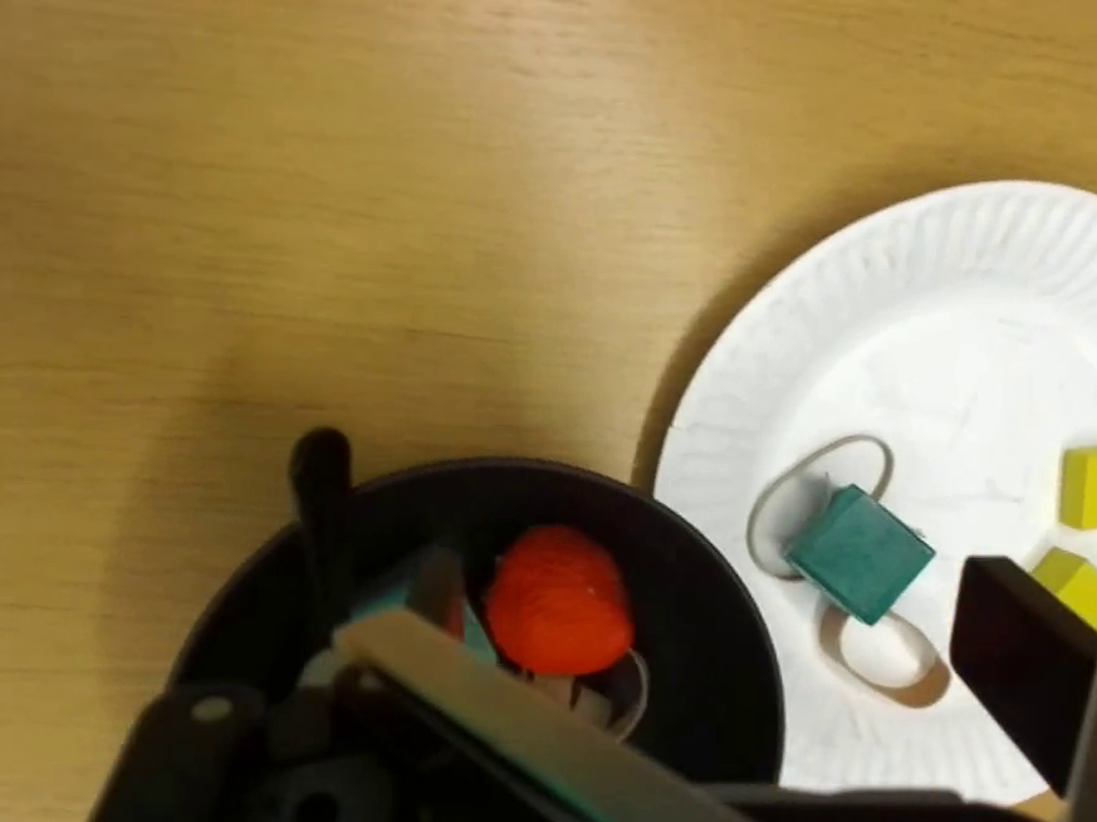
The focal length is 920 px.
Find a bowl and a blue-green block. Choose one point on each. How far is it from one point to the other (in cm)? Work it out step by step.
Bowl: at (470, 500), depth ≈ 26.7 cm
Blue-green block: at (856, 551), depth ≈ 29.1 cm
Offset in the image plane ≈ 12.1 cm
Depth offset = 29.1 - 26.7 = 2.4 cm
Total distance = sqrt(offset in the image plane^2 + depth offset^2) = sqrt(12.1^2 + 2.4^2) = 12.3 cm
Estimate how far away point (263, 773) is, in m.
0.105
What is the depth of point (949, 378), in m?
0.315
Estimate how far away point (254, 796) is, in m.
0.103
